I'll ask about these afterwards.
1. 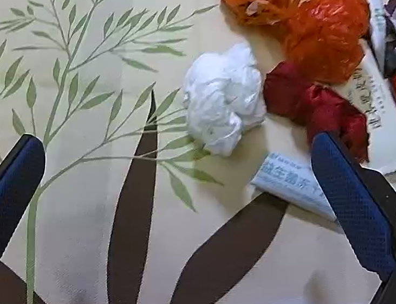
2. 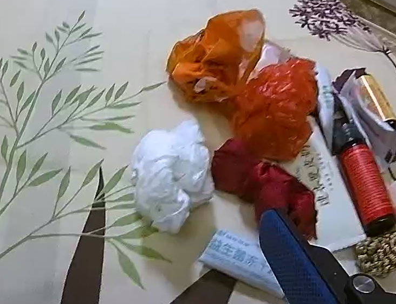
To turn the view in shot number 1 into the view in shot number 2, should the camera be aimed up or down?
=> Up
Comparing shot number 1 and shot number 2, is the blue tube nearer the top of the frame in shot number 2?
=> No
